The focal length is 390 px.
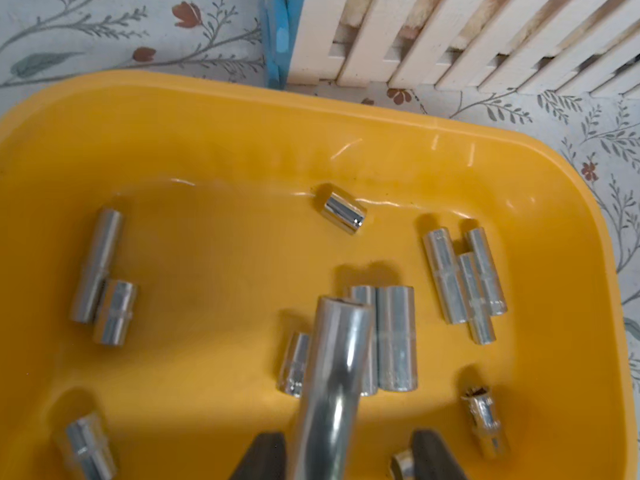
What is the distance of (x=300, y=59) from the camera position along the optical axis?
0.20 metres

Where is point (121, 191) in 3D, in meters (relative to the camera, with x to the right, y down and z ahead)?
(-0.089, -0.021, 0.189)

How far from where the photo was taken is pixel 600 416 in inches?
6.30

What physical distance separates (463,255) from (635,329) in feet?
0.41

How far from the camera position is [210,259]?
0.619ft

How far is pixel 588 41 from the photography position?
0.19m

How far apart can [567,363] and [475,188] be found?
0.296 feet

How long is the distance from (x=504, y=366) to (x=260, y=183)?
0.515 ft

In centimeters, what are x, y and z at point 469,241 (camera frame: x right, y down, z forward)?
(8.2, 0.1, 20.9)

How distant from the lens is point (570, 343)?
177 millimetres

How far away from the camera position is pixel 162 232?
188 millimetres

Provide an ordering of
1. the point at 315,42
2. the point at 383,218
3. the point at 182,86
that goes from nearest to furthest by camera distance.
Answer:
the point at 182,86 < the point at 315,42 < the point at 383,218

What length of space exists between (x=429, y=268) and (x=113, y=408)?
0.15m

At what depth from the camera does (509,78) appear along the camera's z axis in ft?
0.74

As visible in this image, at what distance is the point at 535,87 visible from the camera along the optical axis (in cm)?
23.5

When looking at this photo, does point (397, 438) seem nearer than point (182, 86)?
No

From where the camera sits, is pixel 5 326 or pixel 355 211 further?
pixel 355 211

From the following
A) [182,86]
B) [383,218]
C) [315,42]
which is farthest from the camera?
[383,218]

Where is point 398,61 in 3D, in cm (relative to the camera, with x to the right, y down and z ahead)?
(4.2, -8.9, 20.5)

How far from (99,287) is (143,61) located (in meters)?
0.11

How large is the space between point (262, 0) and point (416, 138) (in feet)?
0.37

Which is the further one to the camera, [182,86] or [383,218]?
[383,218]

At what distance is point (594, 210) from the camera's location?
0.558ft
